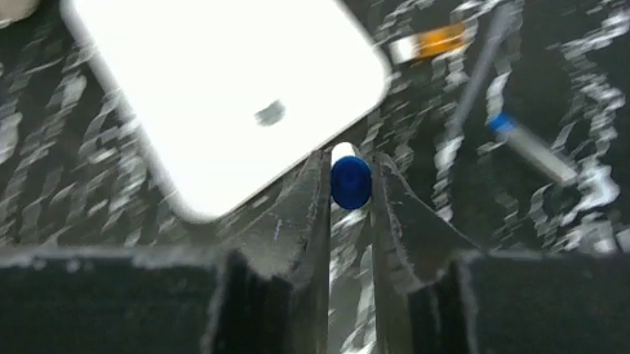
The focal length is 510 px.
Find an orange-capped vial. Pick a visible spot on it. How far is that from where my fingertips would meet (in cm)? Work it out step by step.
Where the fingertips would meet: pixel (354, 169), depth ≈ 14.9 cm
Orange-capped vial: pixel (439, 40), depth ≈ 46.0 cm
Ahead = object depth − fingertip depth = 46.0 − 14.9 = 31.1 cm
Right of the fingertips ≈ 7.4 cm
Down from the fingertips ≈ -7.6 cm
Total distance = √(ahead² + right² + down²) = √(31.1² + 7.4² + (-7.6)²) = 32.9 cm
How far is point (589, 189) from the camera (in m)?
0.418
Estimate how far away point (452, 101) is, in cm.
45.2
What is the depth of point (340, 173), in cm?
13.9
